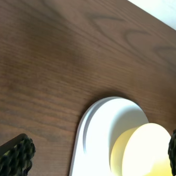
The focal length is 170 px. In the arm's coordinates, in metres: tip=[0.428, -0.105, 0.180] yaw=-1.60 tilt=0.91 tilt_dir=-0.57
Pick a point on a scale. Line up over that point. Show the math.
Scale: at (100, 119)
Where the gripper would land: (29, 135)
Offset right in the picture: about 0.097 m
Offset up in the picture: about 0.027 m
Picture right, in the arm's axes = (cos(yaw), sin(yaw)) = (cos(-1.60), sin(-1.60)) = (-0.029, -1.000)
Picture up, in the arm's axes = (-sin(yaw), cos(yaw)) = (1.000, -0.029)
Move = offset right * picture right + offset up * picture up = 0.097 * (-0.029, -1.000) + 0.027 * (1.000, -0.029) = (0.024, -0.098) m
New position = tip + move = (0.428, -0.105) + (0.024, -0.098) = (0.452, -0.203) m
Length of the move = sqrt(0.024^2 + (-0.098)^2) = 0.101 m
Lined up already (within 0.02 m)? 0.101 >= 0.02, so no
